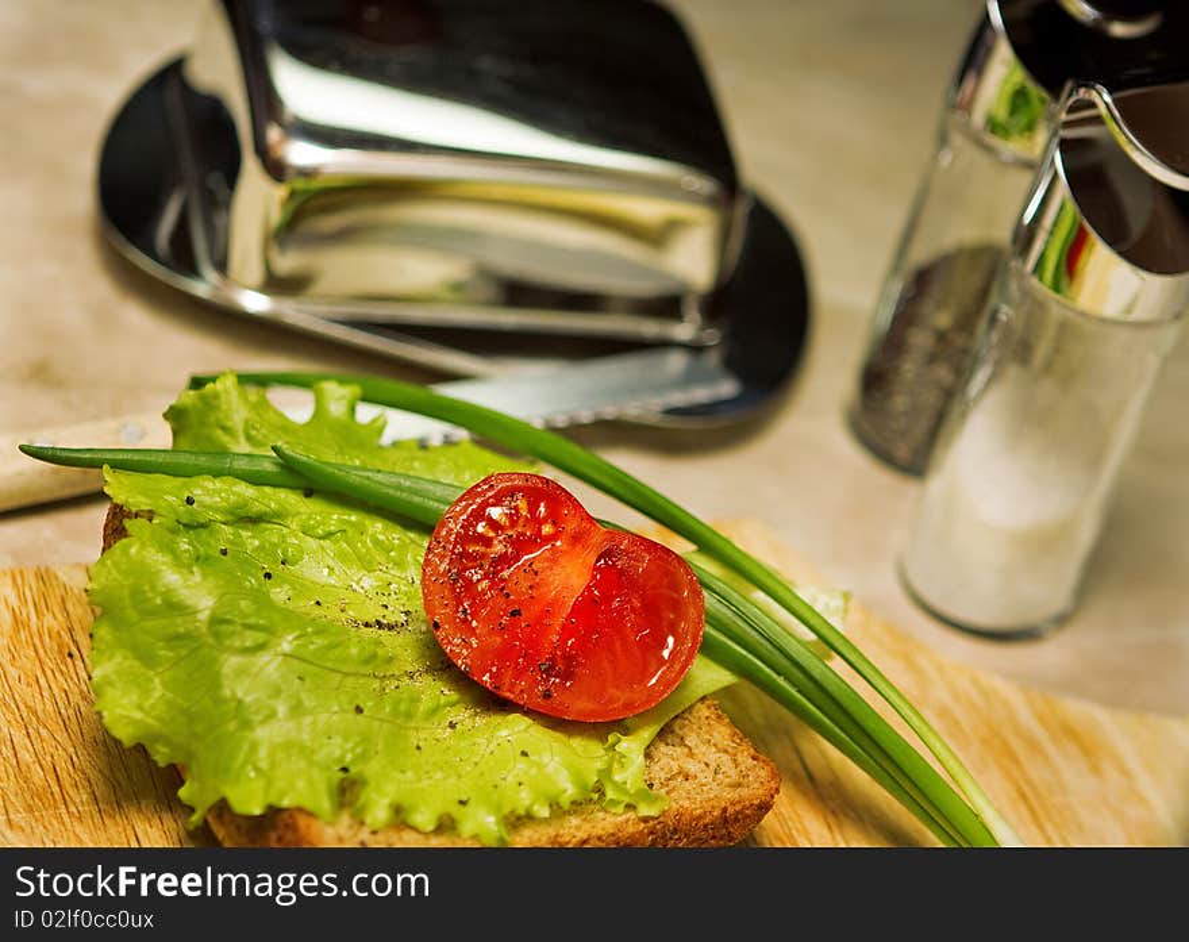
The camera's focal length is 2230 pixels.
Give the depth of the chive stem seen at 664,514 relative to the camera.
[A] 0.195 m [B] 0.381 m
[B] 0.381 m
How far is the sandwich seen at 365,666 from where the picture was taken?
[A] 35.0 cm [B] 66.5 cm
[A] 35.0 cm
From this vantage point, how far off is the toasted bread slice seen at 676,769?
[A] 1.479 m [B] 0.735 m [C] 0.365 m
[C] 0.365 m
